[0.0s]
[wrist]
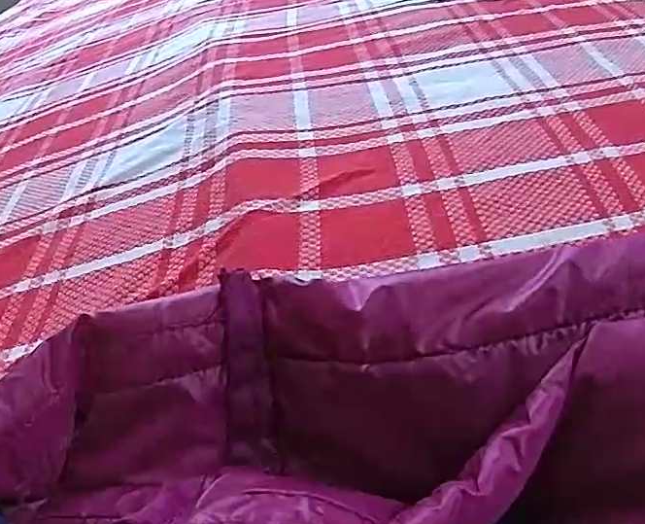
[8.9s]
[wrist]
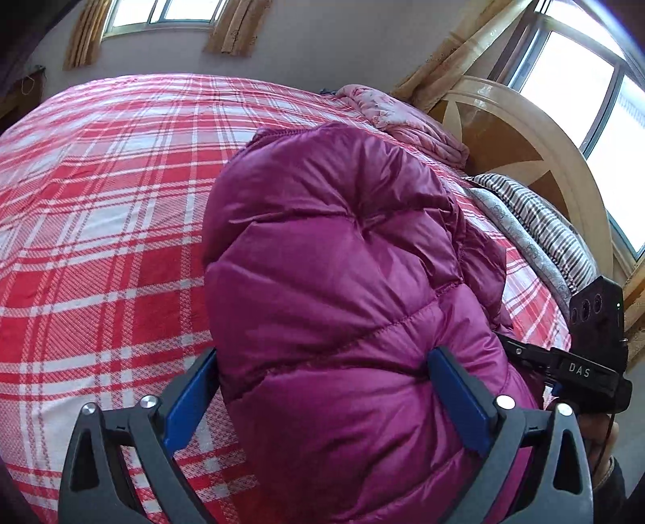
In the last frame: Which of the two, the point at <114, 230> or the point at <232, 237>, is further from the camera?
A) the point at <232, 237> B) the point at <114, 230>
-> B
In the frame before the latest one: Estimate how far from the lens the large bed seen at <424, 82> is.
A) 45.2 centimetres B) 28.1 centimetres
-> B
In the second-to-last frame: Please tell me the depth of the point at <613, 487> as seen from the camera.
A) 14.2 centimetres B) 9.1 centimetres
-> B
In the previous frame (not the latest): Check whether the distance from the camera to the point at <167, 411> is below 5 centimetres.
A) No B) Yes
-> A
